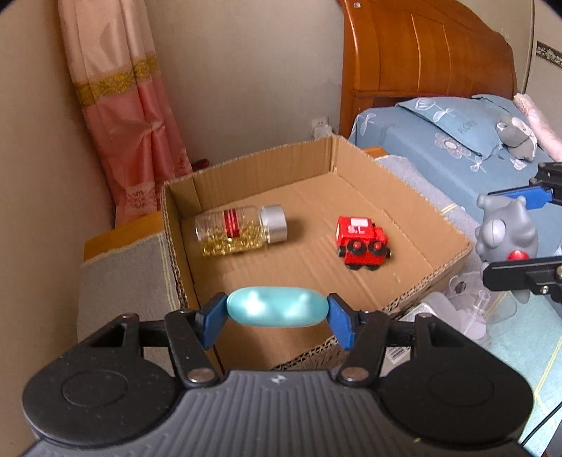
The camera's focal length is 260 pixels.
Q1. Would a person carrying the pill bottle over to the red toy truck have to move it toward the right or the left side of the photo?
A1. right

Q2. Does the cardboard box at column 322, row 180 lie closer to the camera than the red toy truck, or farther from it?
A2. farther

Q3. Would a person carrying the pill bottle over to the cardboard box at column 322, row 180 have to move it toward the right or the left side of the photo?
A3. right

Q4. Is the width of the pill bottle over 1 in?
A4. Yes.

